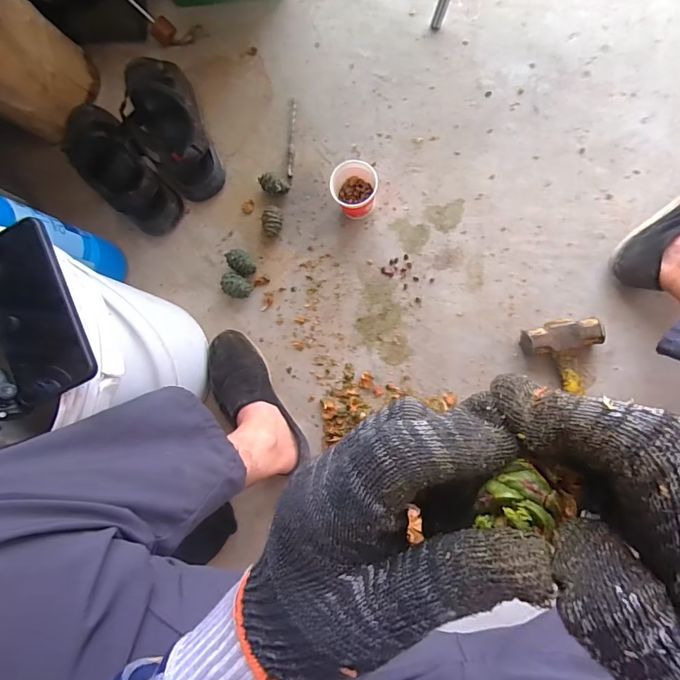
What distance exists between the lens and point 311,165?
734 millimetres

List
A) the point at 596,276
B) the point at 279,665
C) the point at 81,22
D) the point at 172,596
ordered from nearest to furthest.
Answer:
the point at 279,665, the point at 172,596, the point at 596,276, the point at 81,22

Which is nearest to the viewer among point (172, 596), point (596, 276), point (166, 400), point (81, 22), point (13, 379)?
point (172, 596)

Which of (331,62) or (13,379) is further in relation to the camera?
(331,62)

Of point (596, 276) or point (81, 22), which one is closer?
point (596, 276)

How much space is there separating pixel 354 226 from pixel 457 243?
0.17 meters

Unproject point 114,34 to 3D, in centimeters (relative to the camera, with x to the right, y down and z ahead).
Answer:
(-40.9, -55.4, 76.4)

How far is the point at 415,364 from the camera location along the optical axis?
693mm

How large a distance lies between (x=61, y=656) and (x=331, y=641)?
0.20 meters

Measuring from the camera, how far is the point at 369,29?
0.75 metres

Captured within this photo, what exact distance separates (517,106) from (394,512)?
29.97 inches

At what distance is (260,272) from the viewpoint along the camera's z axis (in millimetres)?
721

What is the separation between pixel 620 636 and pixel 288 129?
2.563 ft

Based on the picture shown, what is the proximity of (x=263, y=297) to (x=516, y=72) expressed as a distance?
569mm

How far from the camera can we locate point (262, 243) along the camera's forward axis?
73.2 cm

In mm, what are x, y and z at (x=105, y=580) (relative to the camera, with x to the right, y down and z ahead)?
(-158, 162, 284)

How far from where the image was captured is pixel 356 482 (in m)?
0.15

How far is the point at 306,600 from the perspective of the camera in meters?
0.16

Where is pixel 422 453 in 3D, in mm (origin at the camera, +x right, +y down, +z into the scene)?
(29, 39, 145)

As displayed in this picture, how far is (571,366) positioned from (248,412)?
1.588 feet

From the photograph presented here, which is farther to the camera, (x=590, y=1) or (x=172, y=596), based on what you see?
(x=590, y=1)

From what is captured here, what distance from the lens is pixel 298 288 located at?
71.9 centimetres

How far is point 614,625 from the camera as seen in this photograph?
0.12 meters
